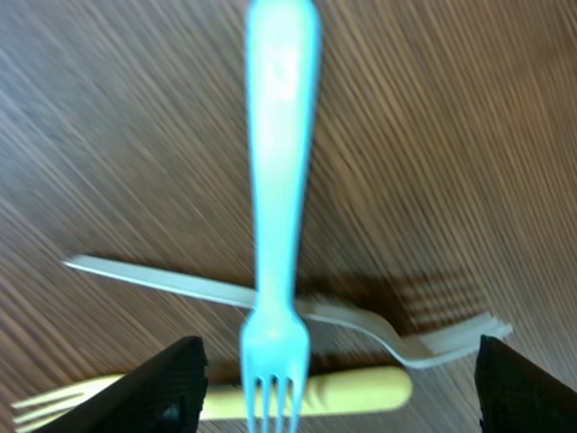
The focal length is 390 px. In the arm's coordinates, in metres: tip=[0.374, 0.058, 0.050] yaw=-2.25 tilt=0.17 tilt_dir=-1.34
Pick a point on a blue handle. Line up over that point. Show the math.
Blue handle: at (283, 19)
Going straight down, the gripper lands at: (324, 252)
Gap right in the image ~ -0.013 m
Gap up in the image ~ 0.082 m
Image right, in the arm's axes = (cos(yaw), sin(yaw)) = (cos(-2.25), sin(-2.25)) = (-0.628, -0.778)
Image up, in the arm's axes = (-sin(yaw), cos(yaw)) = (0.778, -0.628)
Move = gap right * image right + gap up * image up = -0.013 * (-0.628, -0.778) + 0.082 * (0.778, -0.628) = (0.072, -0.041) m
Goal = tip + move = (0.374, 0.058) + (0.072, -0.041) = (0.446, 0.017) m
Distance to move = sqrt(0.072**2 + (-0.041)**2) = 0.083 m
Lined up before moving (within 0.02 m)? 0.083 >= 0.02, so no
